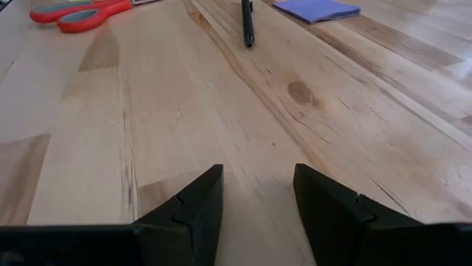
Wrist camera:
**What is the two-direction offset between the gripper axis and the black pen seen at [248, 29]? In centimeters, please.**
It's 0.4 cm to the left and 6.9 cm up in the gripper's frame.

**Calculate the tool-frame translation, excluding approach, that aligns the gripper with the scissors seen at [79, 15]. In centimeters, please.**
The in-plane displacement from the gripper axis to the scissors seen at [79, 15] amounts to 18.4 cm to the left and 8.5 cm up.

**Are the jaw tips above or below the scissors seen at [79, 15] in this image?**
The jaw tips appear below the scissors seen at [79, 15] in the image.

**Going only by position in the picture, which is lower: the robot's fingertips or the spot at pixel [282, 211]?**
In the picture, the spot at pixel [282, 211] appears lower than the robot's fingertips.

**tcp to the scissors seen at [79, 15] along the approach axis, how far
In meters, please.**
Approximately 0.186 m.

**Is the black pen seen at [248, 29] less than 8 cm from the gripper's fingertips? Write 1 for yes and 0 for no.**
0

